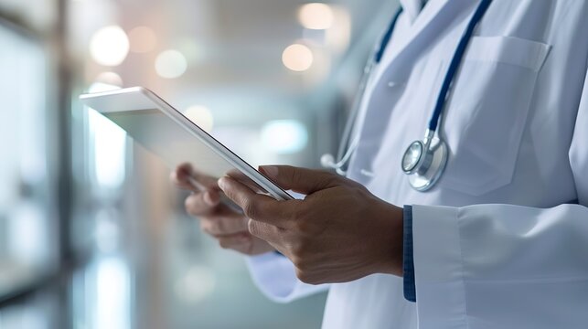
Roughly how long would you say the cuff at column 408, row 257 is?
7.0 cm.
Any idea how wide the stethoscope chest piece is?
4.5 cm.
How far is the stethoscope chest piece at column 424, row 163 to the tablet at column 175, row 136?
20.8 cm.
